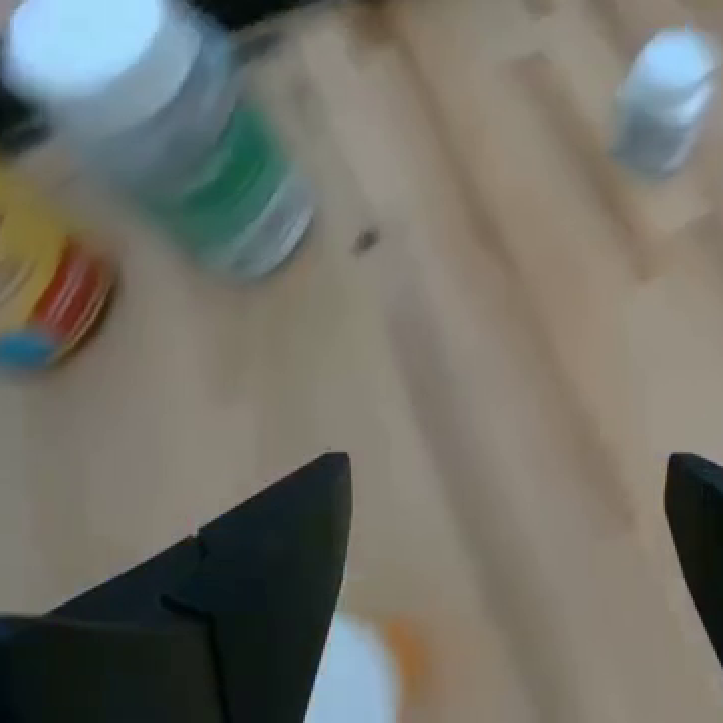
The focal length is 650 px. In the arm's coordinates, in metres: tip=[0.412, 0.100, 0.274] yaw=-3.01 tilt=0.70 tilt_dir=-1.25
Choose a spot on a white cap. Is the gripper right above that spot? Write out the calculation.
White cap: pixel (95, 53)
Spot straight below the gripper: (550, 557)
Gap right in the picture: about -0.118 m
Gap up in the picture: about 0.125 m
Picture right, in the arm's axes = (cos(yaw), sin(yaw)) = (cos(-3.01), sin(-3.01)) = (-0.991, -0.131)
Picture up, in the arm's axes = (-sin(yaw), cos(yaw)) = (0.131, -0.991)
Move = gap right * picture right + gap up * picture up = -0.118 * (-0.991, -0.131) + 0.125 * (0.131, -0.991) = (0.133, -0.108) m
New position = tip + move = (0.412, 0.100) + (0.133, -0.108) = (0.545, -0.008) m
Length of the move = sqrt(0.133^2 + (-0.108)^2) = 0.171 m
Lined up (within 0.02 m)? 0.171 >= 0.02, so no
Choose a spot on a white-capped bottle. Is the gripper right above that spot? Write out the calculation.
White-capped bottle: pixel (667, 89)
Spot straight below the gripper: (550, 557)
Gap right in the picture: about 0.079 m
Gap up in the picture: about 0.256 m
Picture right, in the arm's axes = (cos(yaw), sin(yaw)) = (cos(-3.01), sin(-3.01)) = (-0.991, -0.131)
Picture up, in the arm's axes = (-sin(yaw), cos(yaw)) = (0.131, -0.991)
Move = gap right * picture right + gap up * picture up = 0.079 * (-0.991, -0.131) + 0.256 * (0.131, -0.991) = (-0.045, -0.264) m
New position = tip + move = (0.412, 0.100) + (-0.045, -0.264) = (0.367, -0.164) m
Length of the move = sqrt((-0.045)^2 + (-0.264)^2) = 0.268 m
Lined up (within 0.02 m)? 0.268 >= 0.02, so no
